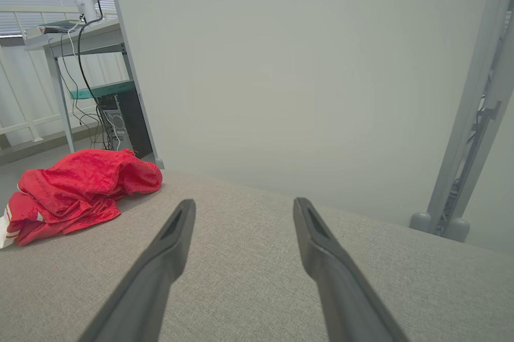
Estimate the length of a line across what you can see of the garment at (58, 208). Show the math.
True size ≈ 11.1 cm
Opposite edges: (46, 169), (66, 233)
Size in pixels = √((66 - 46)² + (233 - 169)²) = 67 px
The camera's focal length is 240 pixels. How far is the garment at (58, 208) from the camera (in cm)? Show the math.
Distance from the camera = focal length · true size / size in pixels = 240 · 11.1 / 67 = 39.8 cm
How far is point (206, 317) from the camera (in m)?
0.240
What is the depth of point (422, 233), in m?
0.350
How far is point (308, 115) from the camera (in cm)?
63.0
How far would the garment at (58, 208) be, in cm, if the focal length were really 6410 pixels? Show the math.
Distance from the camera = focal length · true size / size in pixels = 6410 · 11.1 / 67 = 1062.0 cm
